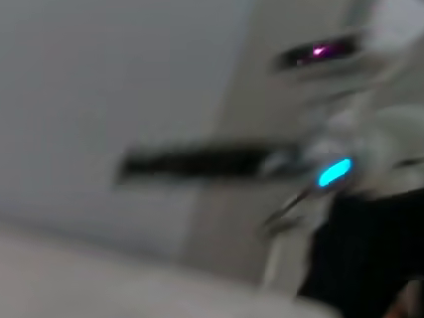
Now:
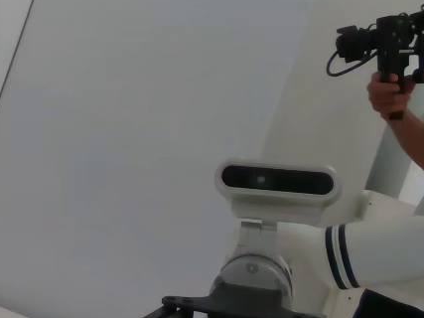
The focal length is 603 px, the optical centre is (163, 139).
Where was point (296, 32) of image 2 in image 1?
out of view
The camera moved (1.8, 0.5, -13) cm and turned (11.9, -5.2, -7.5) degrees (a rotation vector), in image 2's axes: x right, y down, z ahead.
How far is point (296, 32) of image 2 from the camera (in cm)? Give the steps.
In image 1: out of view, so can't triangulate
Depth ≈ 85.7 cm
